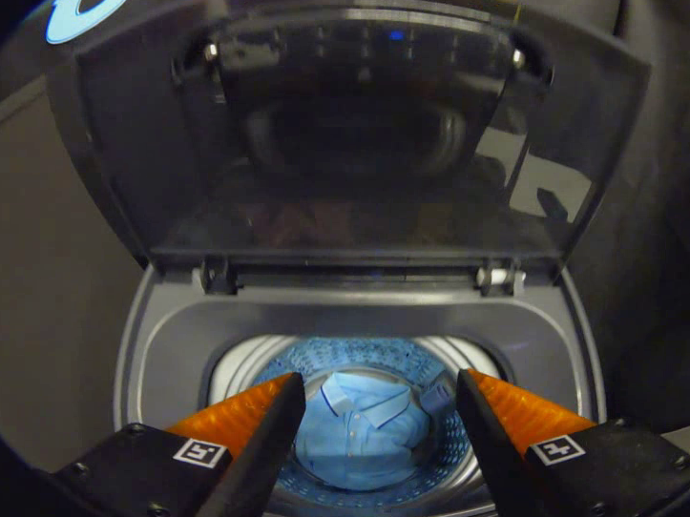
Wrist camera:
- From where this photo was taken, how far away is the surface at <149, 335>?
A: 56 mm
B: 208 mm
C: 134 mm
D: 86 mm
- B: 208 mm
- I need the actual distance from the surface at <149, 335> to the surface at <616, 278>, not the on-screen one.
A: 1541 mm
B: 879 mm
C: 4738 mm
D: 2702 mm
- B: 879 mm
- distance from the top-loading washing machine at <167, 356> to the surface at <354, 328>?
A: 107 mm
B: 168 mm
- B: 168 mm
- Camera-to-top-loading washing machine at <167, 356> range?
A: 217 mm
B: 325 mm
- A: 217 mm
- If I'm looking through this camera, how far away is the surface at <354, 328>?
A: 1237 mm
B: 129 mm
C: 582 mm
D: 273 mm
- D: 273 mm
